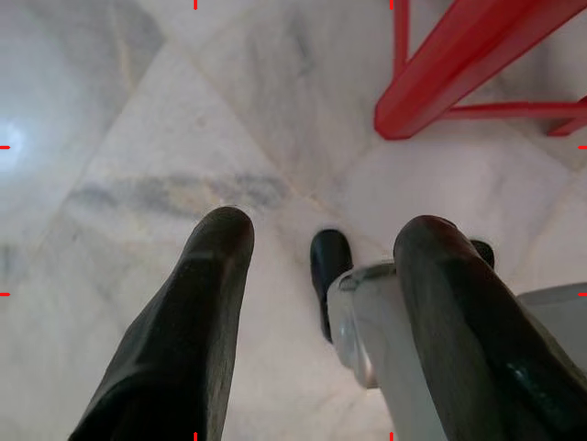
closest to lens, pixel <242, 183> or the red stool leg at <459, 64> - The red stool leg at <459, 64>
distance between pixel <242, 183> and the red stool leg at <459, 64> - 38.8cm
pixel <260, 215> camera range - 65.3cm
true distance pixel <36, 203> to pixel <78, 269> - 14.1cm
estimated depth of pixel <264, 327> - 66.2cm
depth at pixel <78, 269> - 66.9cm
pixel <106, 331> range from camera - 67.4cm
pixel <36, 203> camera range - 66.5cm
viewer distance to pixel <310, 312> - 65.8cm
